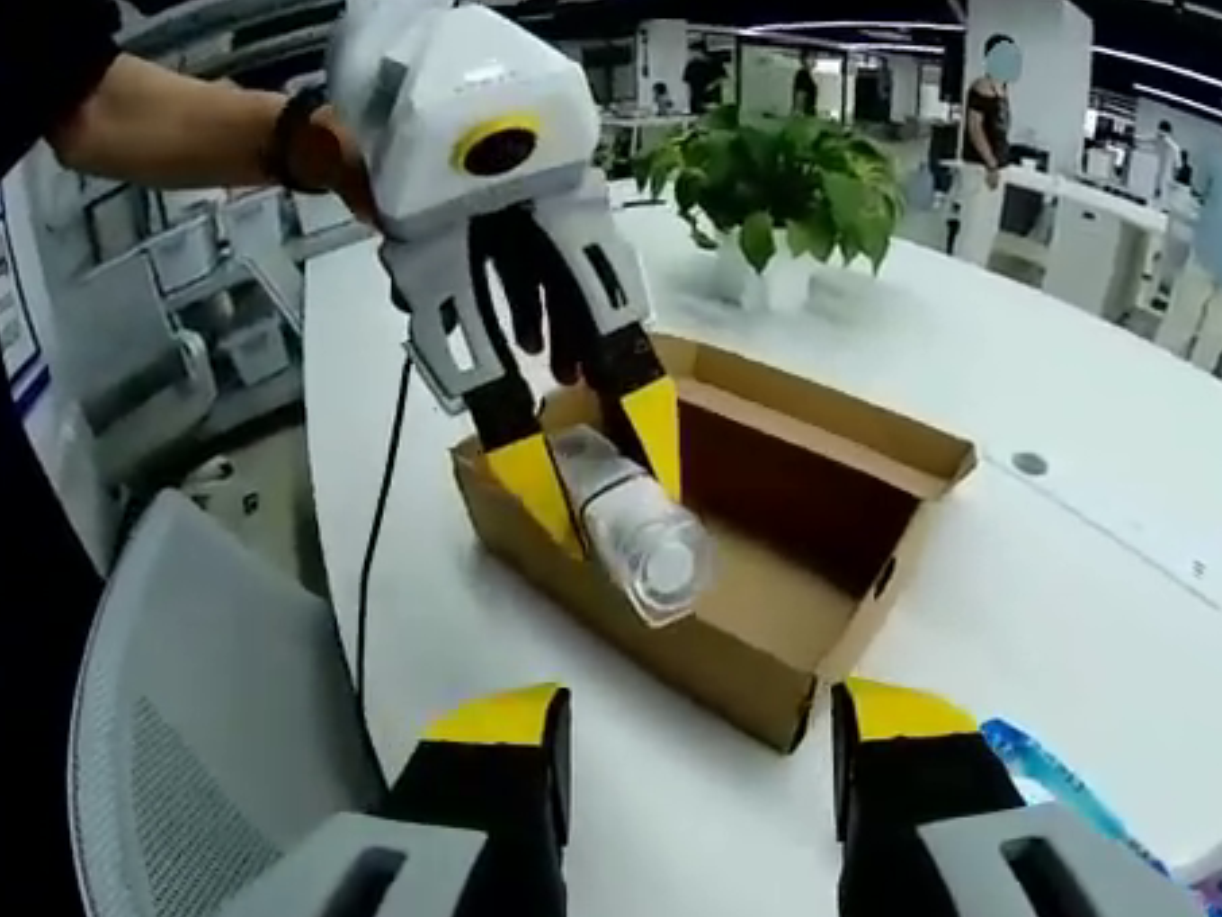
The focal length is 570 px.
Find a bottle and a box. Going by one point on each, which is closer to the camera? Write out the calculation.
Bottle: pixel (646, 538), depth ≈ 15.6 cm
Box: pixel (813, 484), depth ≈ 38.8 cm
Depths: 15.6 < 38.8
Closer to the camera: bottle
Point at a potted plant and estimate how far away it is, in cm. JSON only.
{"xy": [789, 192], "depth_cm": 66.4}
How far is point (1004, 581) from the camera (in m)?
0.385
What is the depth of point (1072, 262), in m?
2.492
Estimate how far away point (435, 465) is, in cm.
51.6
